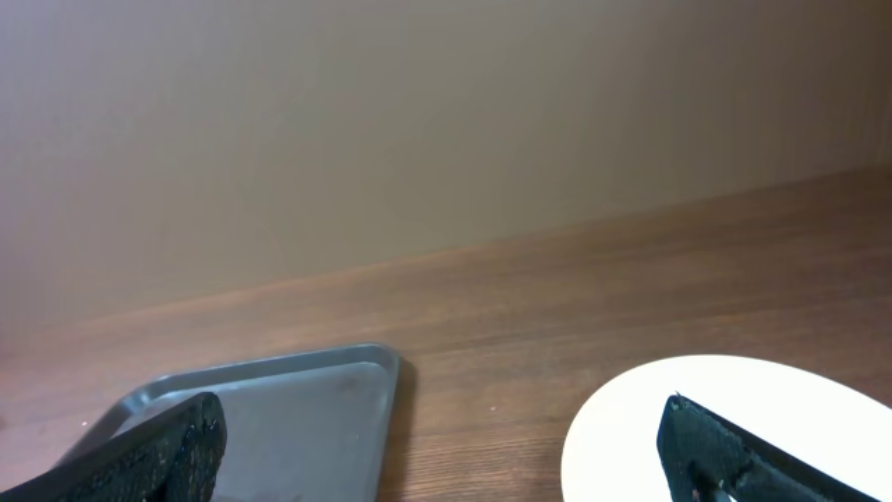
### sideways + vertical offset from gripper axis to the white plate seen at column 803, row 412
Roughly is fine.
0.21 m to the right, 0.12 m down

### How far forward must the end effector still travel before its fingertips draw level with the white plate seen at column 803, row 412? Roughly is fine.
0.13 m

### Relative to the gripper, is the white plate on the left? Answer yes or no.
no

